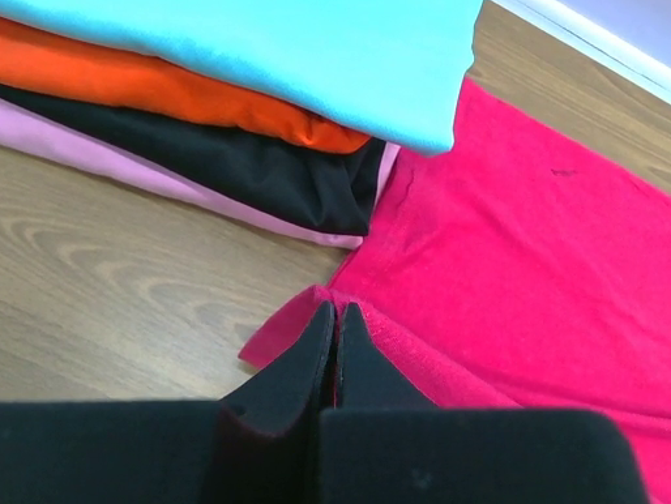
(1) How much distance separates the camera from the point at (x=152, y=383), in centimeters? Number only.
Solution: 26.8
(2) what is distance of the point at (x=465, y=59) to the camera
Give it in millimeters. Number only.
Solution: 233
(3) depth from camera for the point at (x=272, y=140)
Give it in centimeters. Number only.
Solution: 26.0
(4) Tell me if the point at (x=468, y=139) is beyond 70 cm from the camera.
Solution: nope
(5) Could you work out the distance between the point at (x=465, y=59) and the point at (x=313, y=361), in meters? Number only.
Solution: 0.186
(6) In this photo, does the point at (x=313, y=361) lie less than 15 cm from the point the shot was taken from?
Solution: yep
